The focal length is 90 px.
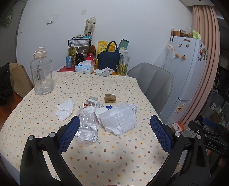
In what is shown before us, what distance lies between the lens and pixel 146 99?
0.47 metres

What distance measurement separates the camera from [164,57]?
44.73 inches

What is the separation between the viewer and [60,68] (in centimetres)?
71.5

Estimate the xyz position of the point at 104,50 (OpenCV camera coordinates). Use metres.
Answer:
(-0.105, -0.442, 0.864)

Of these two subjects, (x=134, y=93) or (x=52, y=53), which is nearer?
(x=134, y=93)

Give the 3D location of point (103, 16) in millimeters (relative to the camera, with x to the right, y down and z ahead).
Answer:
(-135, -930, 783)

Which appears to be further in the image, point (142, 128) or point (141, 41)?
point (141, 41)

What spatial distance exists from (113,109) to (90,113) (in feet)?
0.32

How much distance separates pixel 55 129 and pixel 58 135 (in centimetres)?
20.9

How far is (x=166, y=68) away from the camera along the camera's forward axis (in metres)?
1.12

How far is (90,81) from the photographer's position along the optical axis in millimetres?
546

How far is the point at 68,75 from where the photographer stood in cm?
58.1

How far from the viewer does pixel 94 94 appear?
428 mm

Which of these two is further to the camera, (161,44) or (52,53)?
(161,44)

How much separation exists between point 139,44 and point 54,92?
44.24 inches

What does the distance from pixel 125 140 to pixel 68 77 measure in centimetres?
53.5

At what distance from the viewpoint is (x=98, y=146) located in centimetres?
20.3
